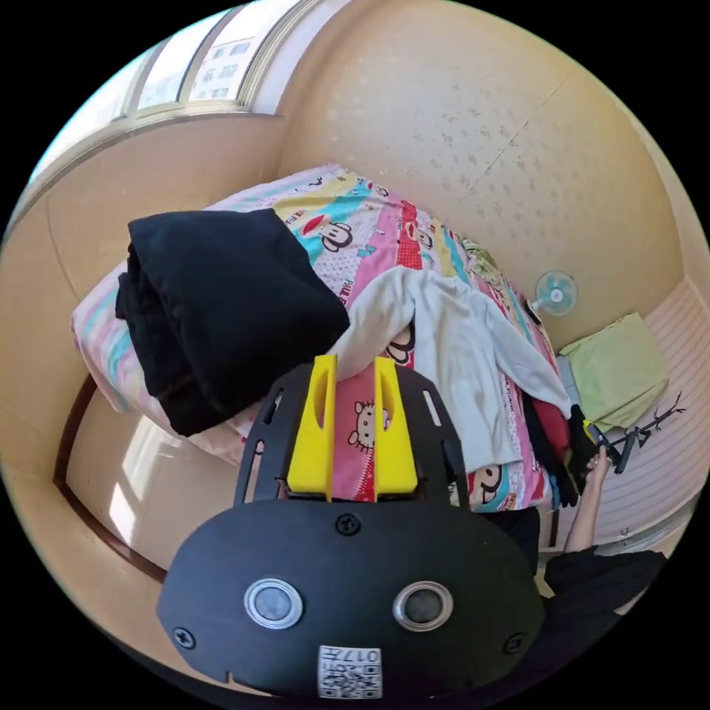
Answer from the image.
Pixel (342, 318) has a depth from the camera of 34.7 cm.
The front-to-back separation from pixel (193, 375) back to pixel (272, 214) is 13.3 cm.
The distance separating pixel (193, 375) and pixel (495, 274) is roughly 206.8 cm.
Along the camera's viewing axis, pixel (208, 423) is 29.8 cm out.
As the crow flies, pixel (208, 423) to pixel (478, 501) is 76.1 cm.
